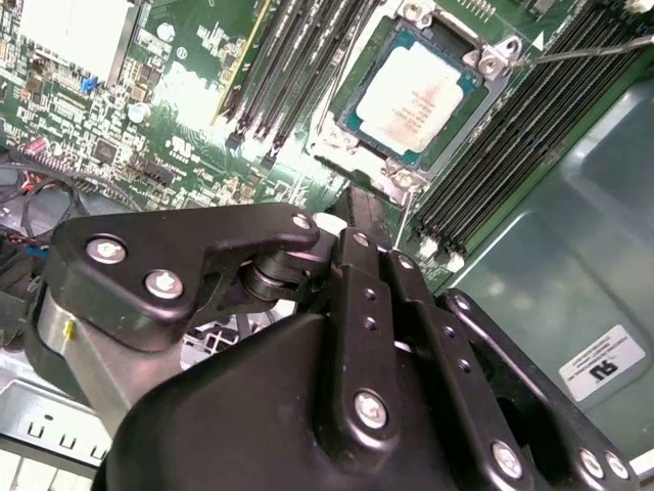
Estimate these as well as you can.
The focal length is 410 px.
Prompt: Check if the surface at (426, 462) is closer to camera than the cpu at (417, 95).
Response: yes

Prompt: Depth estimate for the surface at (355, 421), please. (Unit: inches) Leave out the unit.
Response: 2.4

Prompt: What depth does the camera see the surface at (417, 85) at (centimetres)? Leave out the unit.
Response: 20.1

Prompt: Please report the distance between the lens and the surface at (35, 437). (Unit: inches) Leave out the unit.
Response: 9.5

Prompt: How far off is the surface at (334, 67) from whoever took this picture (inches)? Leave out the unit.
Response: 8.0

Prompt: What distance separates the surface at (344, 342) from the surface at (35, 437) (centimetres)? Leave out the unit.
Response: 26.3

